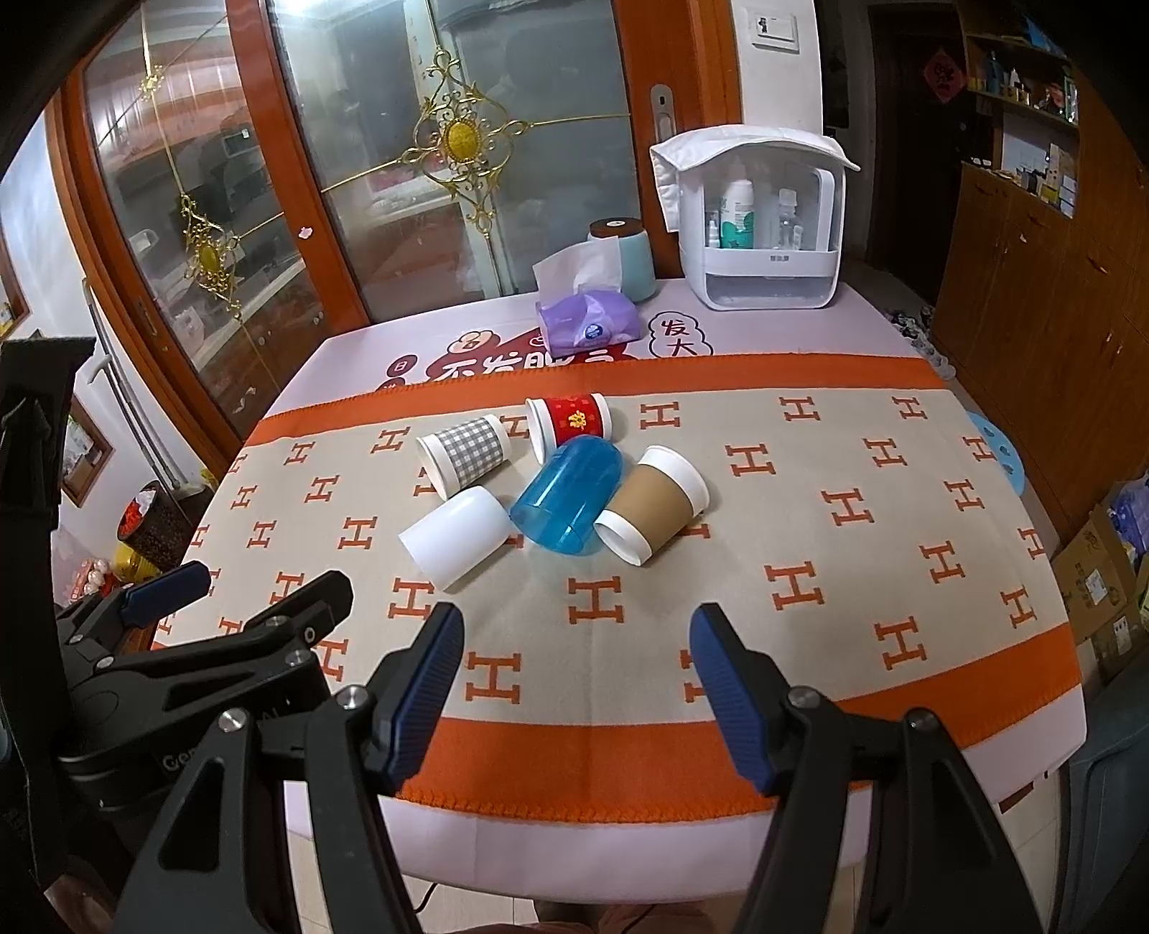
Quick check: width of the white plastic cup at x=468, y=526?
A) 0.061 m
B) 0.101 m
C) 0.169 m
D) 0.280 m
A
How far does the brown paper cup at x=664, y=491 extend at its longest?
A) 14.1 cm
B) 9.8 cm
B
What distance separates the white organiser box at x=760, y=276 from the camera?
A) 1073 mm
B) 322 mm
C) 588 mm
C
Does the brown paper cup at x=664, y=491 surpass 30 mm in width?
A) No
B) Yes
B
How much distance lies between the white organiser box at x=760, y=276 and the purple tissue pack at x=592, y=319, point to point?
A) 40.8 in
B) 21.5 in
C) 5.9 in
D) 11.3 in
D
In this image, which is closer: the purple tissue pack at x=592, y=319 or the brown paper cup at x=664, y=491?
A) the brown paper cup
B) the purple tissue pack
A
